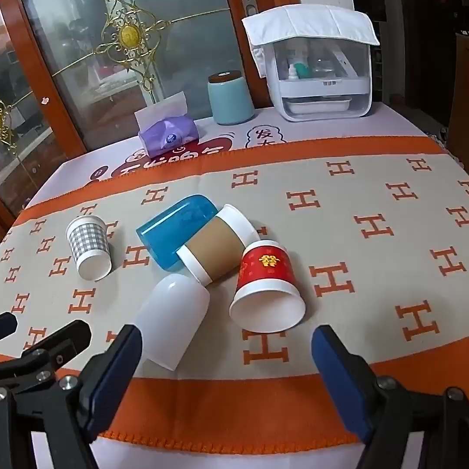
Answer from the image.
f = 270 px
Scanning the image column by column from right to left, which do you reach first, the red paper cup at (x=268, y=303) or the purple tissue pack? the red paper cup
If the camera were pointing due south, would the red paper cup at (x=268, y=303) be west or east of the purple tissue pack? west
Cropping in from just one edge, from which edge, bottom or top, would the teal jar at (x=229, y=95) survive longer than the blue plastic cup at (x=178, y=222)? bottom
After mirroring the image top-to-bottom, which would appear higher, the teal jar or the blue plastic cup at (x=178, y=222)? the blue plastic cup
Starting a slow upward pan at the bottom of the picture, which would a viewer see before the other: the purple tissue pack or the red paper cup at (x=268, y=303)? the red paper cup
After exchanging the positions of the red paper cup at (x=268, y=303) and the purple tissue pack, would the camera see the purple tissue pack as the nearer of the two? yes
